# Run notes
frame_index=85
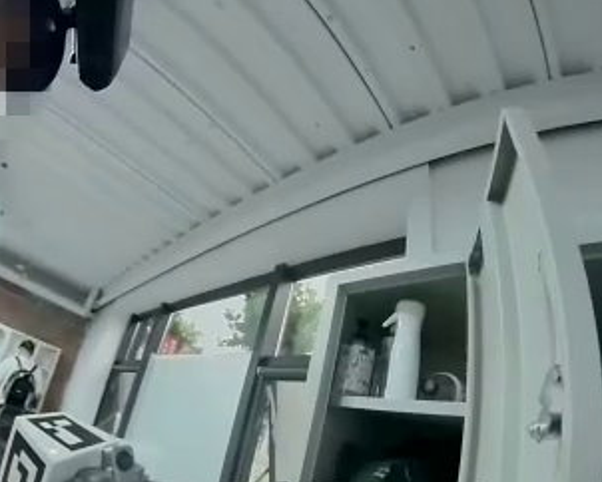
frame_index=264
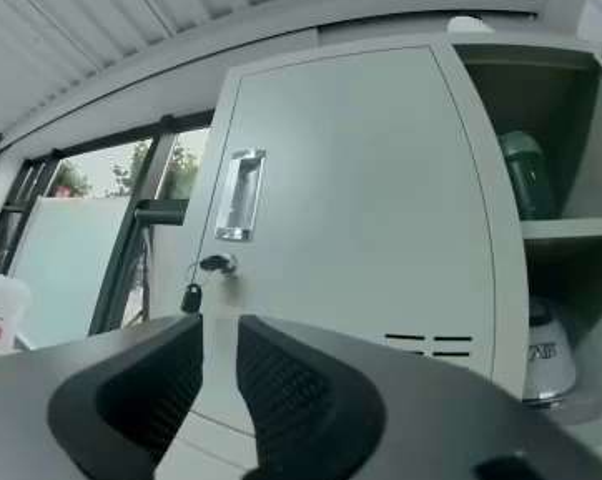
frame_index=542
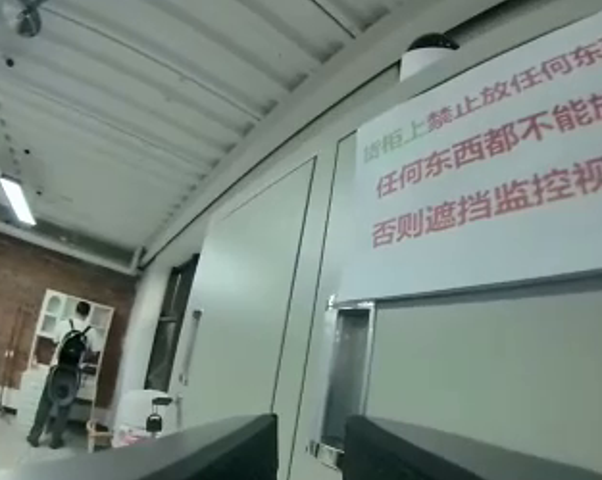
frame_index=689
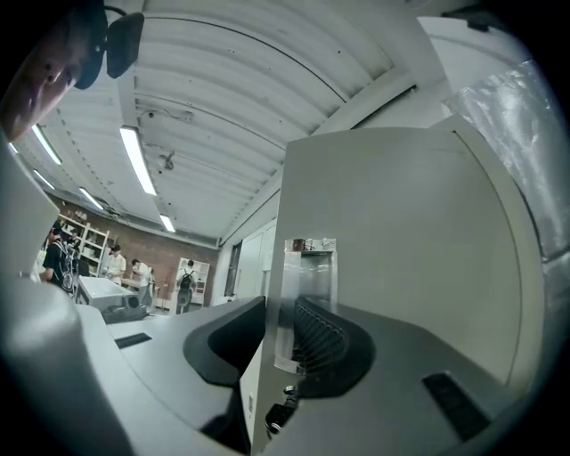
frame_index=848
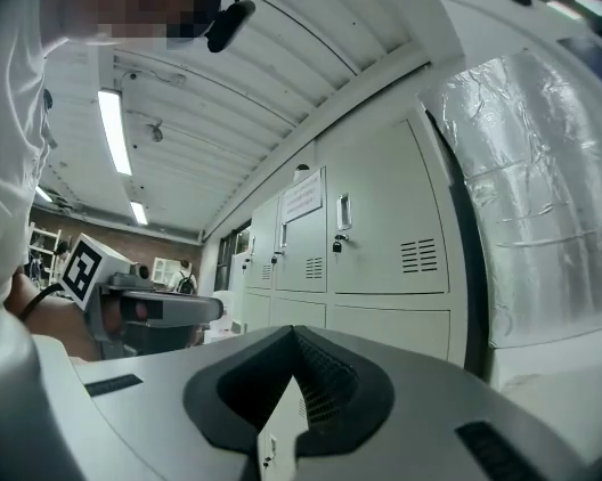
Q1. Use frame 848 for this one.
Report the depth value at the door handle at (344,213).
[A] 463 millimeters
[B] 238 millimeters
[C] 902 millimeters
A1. A

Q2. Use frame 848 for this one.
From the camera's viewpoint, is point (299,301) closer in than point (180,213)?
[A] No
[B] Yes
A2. B

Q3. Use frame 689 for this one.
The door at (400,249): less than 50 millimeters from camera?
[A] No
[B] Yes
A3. A

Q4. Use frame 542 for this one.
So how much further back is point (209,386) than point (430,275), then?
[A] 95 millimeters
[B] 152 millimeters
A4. B

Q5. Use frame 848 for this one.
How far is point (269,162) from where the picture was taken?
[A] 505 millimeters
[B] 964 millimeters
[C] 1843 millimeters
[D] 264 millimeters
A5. C

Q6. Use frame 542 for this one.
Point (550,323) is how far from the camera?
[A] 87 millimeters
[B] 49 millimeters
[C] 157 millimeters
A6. A

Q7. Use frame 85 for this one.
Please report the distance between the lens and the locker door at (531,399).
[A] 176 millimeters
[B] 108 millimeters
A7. A

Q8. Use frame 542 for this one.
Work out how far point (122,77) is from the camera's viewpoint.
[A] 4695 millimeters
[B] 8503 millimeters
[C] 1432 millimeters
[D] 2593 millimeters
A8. C

